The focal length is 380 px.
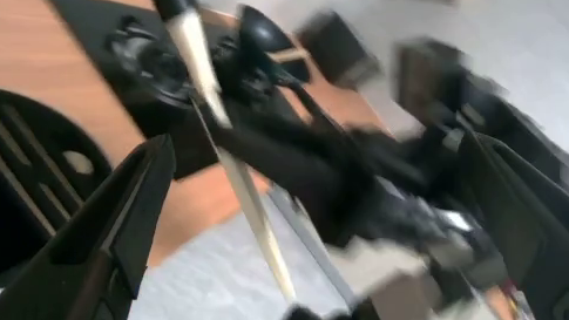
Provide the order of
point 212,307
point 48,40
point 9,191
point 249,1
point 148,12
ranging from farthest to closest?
point 212,307 > point 249,1 > point 148,12 > point 48,40 > point 9,191

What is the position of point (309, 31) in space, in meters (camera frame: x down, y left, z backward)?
(-0.498, -0.097, -1.465)

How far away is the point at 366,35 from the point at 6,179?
1.680 metres

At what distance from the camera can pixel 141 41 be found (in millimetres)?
645

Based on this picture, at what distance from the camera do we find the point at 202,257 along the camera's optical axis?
1440 mm

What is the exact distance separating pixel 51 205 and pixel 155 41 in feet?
1.610

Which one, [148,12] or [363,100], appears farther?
[363,100]

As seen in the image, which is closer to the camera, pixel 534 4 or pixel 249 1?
pixel 249 1

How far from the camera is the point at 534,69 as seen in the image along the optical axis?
58.56 inches

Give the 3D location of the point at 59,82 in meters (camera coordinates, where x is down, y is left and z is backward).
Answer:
(-0.100, 0.291, -0.495)

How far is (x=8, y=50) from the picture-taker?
46.3 cm

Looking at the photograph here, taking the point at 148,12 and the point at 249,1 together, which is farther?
the point at 249,1

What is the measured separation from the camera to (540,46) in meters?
1.467

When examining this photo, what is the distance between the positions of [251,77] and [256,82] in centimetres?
1.6

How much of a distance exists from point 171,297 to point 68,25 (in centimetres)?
96.8

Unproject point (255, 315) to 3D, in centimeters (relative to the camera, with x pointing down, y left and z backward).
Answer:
(62.1, 11.5, -151.3)

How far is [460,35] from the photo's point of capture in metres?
1.573

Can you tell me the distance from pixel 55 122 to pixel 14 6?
35.2cm

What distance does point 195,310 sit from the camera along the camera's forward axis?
1.317 meters

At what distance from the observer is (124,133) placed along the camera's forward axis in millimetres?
542

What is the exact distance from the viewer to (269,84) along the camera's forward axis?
2.860ft

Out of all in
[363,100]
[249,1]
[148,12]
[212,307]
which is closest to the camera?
[148,12]

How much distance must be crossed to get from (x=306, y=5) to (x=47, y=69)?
0.992 metres
